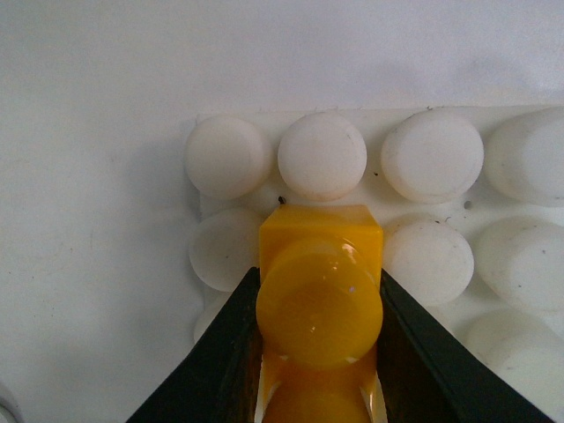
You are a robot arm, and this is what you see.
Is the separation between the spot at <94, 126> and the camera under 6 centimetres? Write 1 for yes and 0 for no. 0
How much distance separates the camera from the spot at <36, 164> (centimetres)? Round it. 15 centimetres
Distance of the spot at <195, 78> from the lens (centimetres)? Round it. 12 centimetres
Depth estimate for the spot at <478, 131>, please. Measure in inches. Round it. 4 inches
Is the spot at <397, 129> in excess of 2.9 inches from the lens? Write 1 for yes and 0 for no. 1
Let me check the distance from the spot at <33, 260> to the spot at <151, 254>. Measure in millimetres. 60 millimetres
